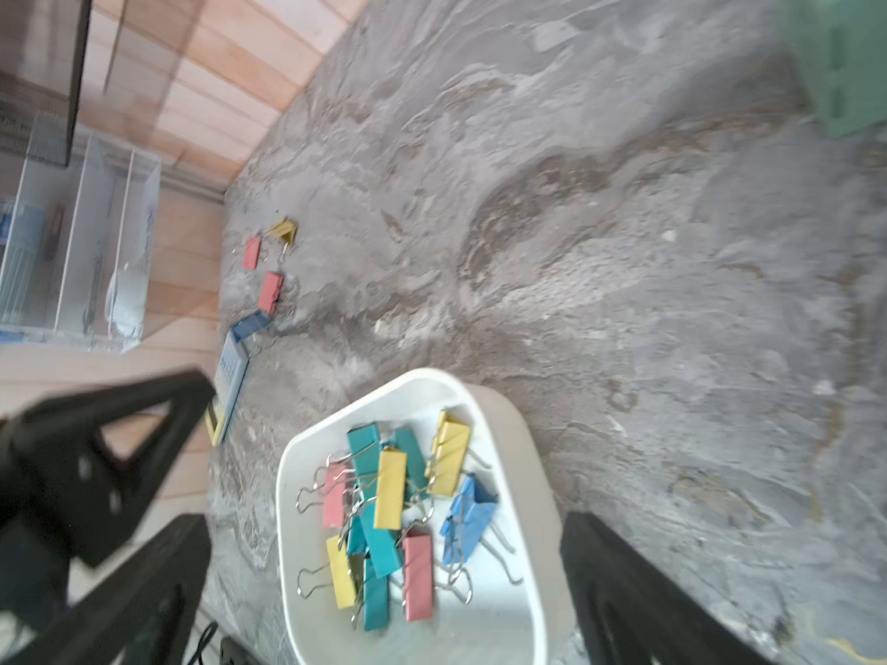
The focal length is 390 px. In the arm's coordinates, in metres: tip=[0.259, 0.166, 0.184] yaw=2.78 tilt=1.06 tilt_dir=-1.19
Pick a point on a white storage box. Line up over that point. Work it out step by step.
White storage box: pixel (512, 622)
Where the gripper would land: (645, 470)
Offset right in the image ~ -0.086 m
Offset up in the image ~ -0.093 m
Image right, in the arm's axes = (cos(yaw), sin(yaw)) = (cos(2.78), sin(2.78)) = (-0.935, 0.354)
Image up, in the arm's axes = (-sin(yaw), cos(yaw)) = (-0.354, -0.935)
Move = offset right * image right + offset up * image up = -0.086 * (-0.935, 0.354) + (-0.093) * (-0.354, -0.935) = (0.113, 0.057) m
Target = tip + move = (0.259, 0.166) + (0.113, 0.057) = (0.372, 0.223) m
Distance to move = sqrt(0.113**2 + 0.057**2) = 0.127 m
Lined up before moving (within 0.02 m)? 0.127 >= 0.02, so no
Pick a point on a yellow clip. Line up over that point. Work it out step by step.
Yellow clip: pixel (393, 460)
Where the gripper would land: (645, 470)
Offset right in the image ~ -0.158 m
Offset up in the image ~ -0.006 m, ignoring height (the point only appears above the landing spot because of the viewpoint)
Image right, in the arm's axes = (cos(yaw), sin(yaw)) = (cos(2.78), sin(2.78)) = (-0.935, 0.354)
Image up, in the arm's axes = (-sin(yaw), cos(yaw)) = (-0.354, -0.935)
Move = offset right * image right + offset up * image up = -0.158 * (-0.935, 0.354) + (-0.006) * (-0.354, -0.935) = (0.150, -0.050) m
Target = tip + move = (0.259, 0.166) + (0.150, -0.050) = (0.409, 0.116) m
Distance to move = sqrt(0.150**2 + (-0.050)**2) = 0.158 m
Lined up before moving (within 0.02 m)? 0.158 >= 0.02, so no
